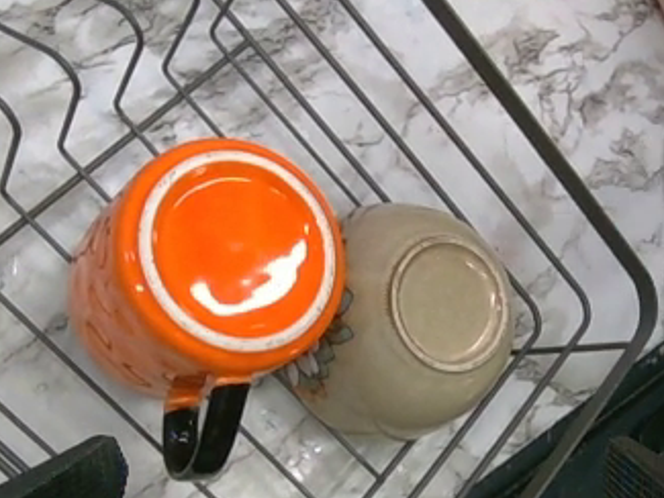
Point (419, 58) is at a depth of 468 mm.
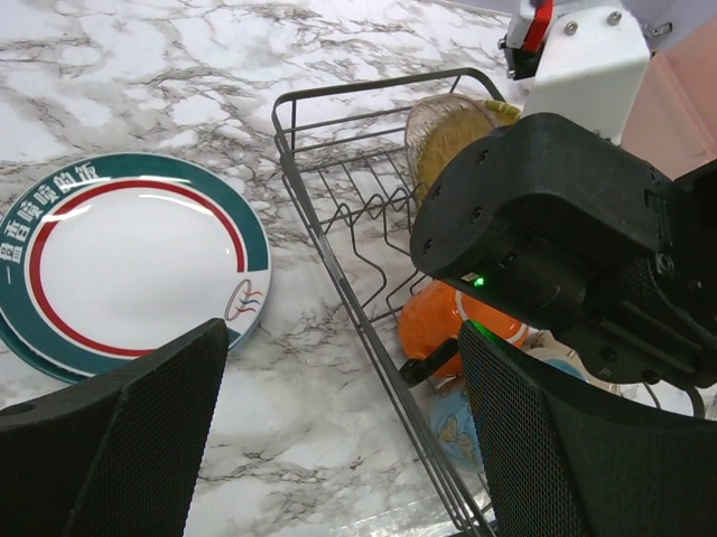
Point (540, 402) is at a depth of 83 mm.
